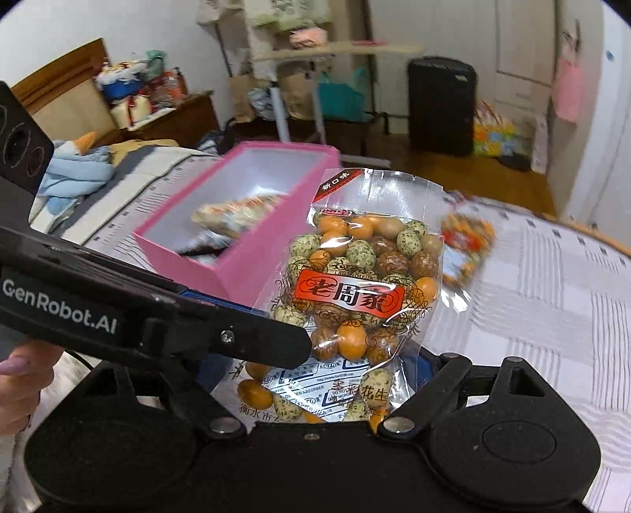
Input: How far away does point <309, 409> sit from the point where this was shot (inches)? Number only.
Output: 4.4
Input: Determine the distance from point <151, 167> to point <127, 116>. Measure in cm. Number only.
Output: 53.9
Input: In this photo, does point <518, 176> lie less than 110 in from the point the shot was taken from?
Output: yes
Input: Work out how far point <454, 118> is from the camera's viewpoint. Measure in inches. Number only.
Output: 48.4
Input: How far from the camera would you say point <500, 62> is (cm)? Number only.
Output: 100.8
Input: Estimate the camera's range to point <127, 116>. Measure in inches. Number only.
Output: 40.1
